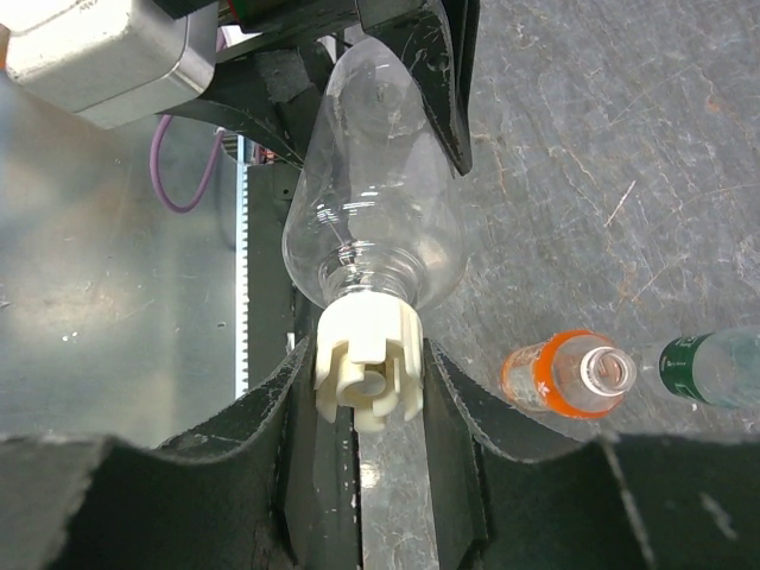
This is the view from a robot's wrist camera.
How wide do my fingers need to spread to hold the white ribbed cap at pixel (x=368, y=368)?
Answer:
28 millimeters
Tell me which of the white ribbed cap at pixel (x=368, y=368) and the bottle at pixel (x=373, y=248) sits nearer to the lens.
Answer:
The white ribbed cap
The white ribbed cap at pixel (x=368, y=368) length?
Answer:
40 millimeters
